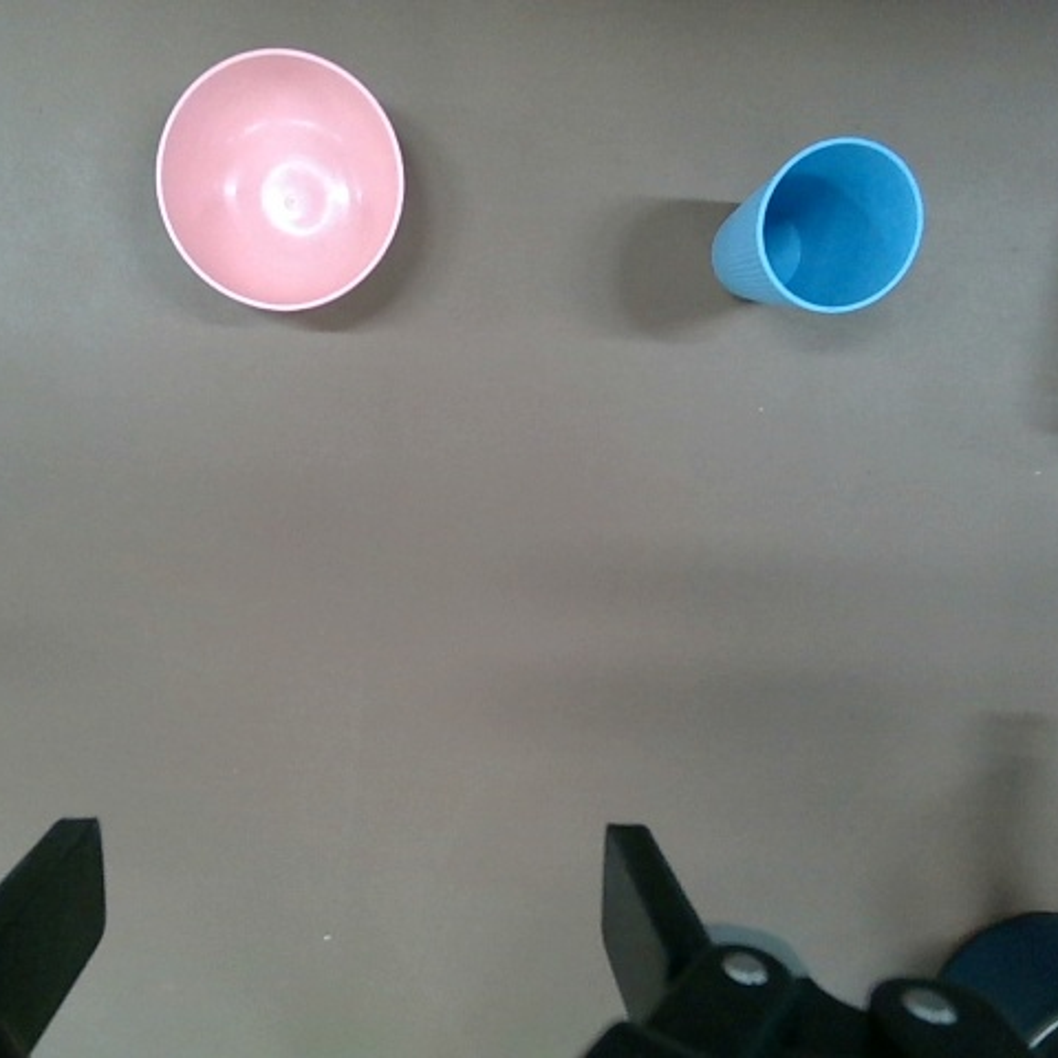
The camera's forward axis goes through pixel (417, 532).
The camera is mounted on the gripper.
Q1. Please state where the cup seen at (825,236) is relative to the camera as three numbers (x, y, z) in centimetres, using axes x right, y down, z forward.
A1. (23.7, -17.2, 49.3)

